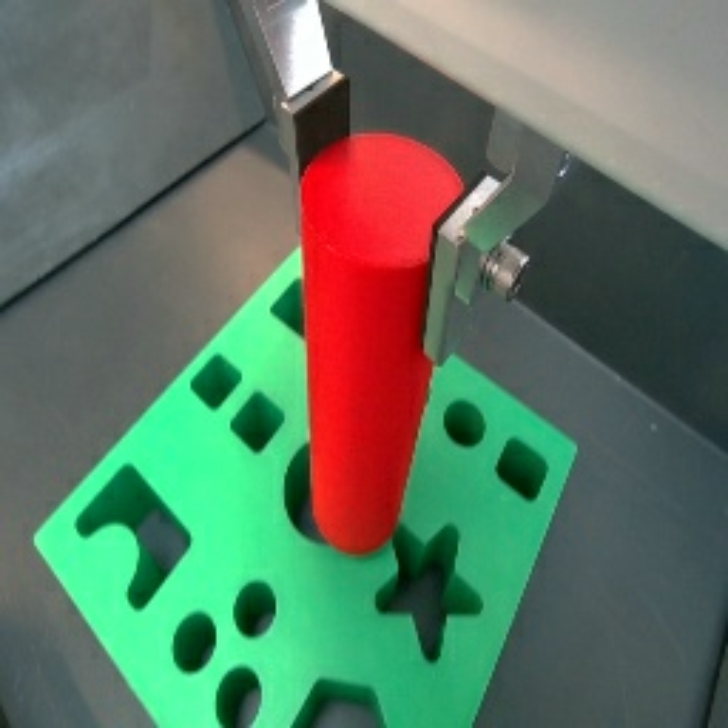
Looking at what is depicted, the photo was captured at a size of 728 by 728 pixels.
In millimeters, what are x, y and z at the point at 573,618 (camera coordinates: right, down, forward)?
(136, 120, 275)

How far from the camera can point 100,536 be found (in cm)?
24.6

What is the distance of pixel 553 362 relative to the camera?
1.205 ft

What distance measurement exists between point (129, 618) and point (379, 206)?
205 mm

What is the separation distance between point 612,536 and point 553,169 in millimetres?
273

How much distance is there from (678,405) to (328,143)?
1.086 ft

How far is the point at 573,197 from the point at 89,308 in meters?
0.407

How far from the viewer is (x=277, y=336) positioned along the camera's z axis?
31.2 centimetres

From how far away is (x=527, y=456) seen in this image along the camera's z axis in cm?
28.0

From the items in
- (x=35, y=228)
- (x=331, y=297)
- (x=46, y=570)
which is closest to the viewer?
(x=331, y=297)

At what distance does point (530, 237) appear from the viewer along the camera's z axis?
366 millimetres

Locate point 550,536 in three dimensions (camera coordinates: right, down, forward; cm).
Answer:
(13.2, 8.8, 30.0)

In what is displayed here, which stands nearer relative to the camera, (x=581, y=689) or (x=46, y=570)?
(x=581, y=689)

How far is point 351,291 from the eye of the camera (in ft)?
0.418

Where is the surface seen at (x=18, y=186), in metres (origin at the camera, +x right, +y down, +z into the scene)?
(-0.300, -0.119, 0.391)

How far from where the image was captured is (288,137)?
13.7cm

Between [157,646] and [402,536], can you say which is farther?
[402,536]

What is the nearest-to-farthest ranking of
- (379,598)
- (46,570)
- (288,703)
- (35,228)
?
(288,703)
(379,598)
(46,570)
(35,228)

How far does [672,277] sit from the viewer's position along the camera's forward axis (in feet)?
1.006

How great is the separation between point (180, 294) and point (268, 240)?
91 millimetres

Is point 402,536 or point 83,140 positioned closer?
point 402,536

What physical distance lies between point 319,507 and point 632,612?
212 mm

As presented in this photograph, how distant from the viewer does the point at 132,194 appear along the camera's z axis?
0.443 metres
